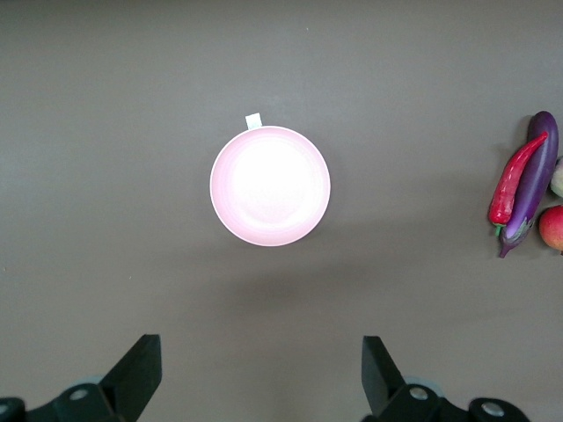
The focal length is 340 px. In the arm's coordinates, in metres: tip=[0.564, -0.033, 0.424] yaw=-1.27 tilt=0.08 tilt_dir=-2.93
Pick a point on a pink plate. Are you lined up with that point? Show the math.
Pink plate: at (270, 179)
Going straight down, the gripper lands at: (280, 209)
Error right in the picture ≈ -0.015 m
Error up in the picture ≈ 0.051 m
Picture right, in the arm's axes = (cos(yaw), sin(yaw)) = (cos(-1.27), sin(-1.27)) = (0.296, -0.955)
Picture up, in the arm's axes = (-sin(yaw), cos(yaw)) = (0.955, 0.296)
Move = error right × picture right + error up × picture up = -0.015 × (0.296, -0.955) + 0.051 × (0.955, 0.296) = (0.044, 0.029) m
Goal = tip + move = (0.564, -0.033) + (0.044, 0.029) = (0.608, -0.004) m
Length of the move = √(0.044² + 0.029²) = 0.053 m
Lined up (within 0.02 m)? 0.053 ≥ 0.02, so no
